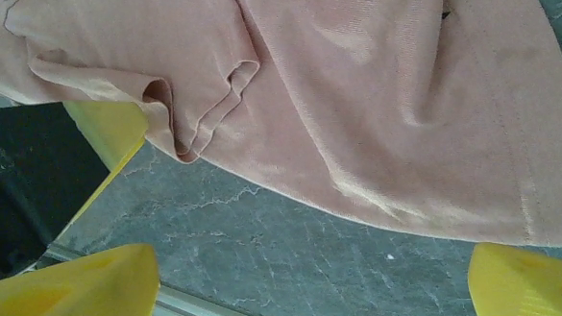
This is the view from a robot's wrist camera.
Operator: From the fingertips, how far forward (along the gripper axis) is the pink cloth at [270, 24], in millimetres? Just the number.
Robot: 100
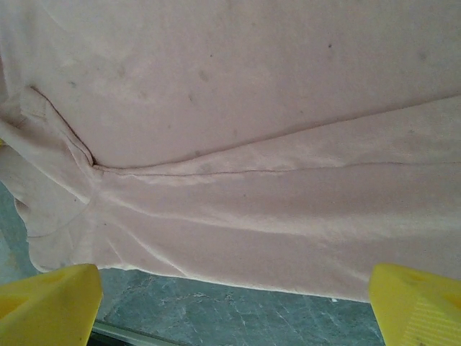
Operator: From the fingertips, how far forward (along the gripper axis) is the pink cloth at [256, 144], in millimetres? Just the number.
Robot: 105
